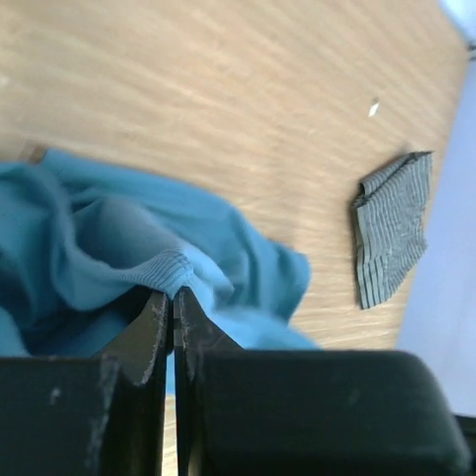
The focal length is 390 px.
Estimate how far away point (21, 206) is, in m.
0.240
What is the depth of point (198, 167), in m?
0.356
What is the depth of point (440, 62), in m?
0.629
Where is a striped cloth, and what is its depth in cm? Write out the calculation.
Location: (390, 205)
Endpoints: (384, 301), (394, 161)
Apparent size = √((394 - 384)² + (301 - 161)²) = 140 px
Real size ≈ 21.2 cm
Depth = focal length · real size / apparent size = 390 · 21.2 / 140 = 59.1 cm
